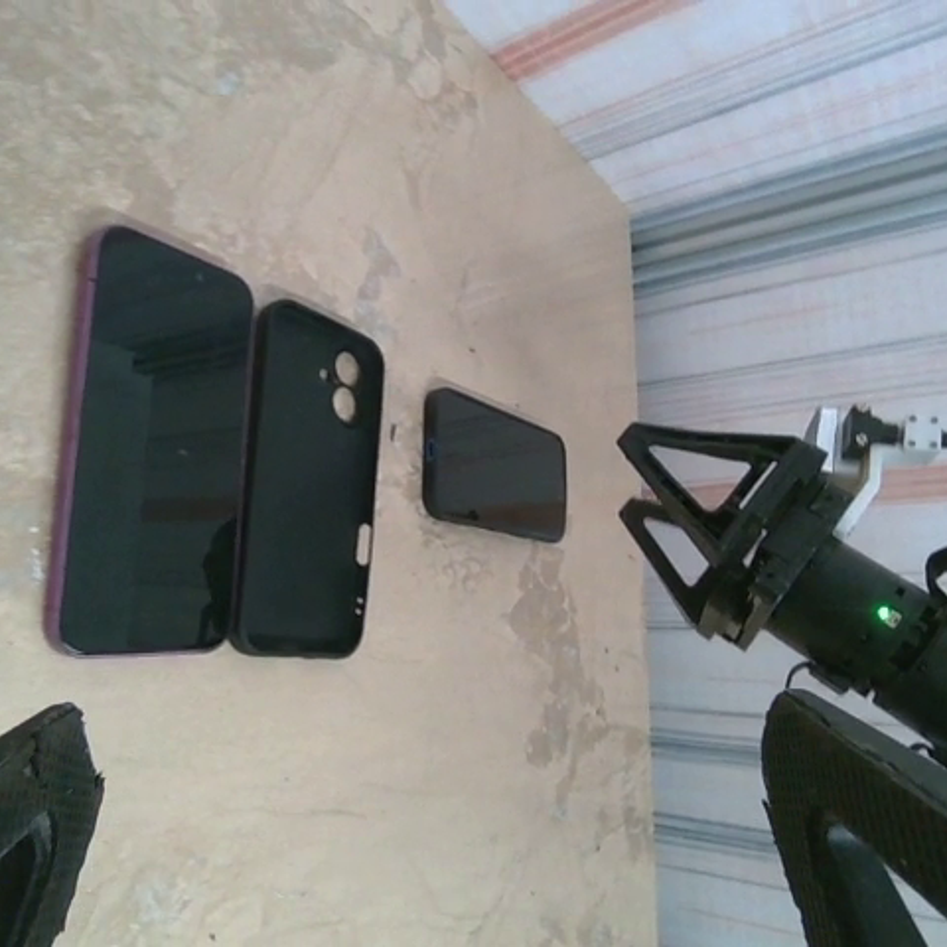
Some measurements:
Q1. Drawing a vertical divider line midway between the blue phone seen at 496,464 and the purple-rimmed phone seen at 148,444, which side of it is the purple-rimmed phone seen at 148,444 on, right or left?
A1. left

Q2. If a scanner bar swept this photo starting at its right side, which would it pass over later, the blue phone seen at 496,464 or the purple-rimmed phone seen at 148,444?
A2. the purple-rimmed phone

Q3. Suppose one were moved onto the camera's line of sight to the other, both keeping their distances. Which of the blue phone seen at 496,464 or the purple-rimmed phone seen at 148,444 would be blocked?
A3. the blue phone

